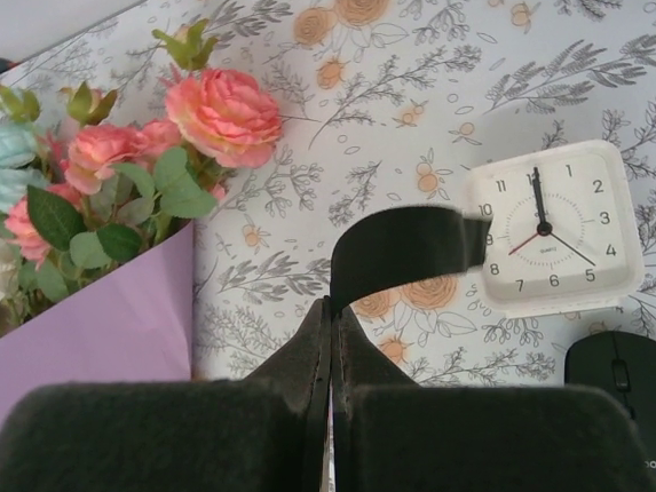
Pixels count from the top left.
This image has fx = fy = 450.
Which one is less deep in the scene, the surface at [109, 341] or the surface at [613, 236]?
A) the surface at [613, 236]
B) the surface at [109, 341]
A)
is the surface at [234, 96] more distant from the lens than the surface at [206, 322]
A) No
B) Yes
A)
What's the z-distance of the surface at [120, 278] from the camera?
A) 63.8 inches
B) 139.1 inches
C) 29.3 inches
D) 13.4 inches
D)
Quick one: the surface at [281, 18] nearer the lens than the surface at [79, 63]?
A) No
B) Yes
B)
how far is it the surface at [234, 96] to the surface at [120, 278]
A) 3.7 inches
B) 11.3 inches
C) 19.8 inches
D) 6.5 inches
D)
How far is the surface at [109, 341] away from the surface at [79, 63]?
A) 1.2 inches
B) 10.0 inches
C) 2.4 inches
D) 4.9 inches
B)
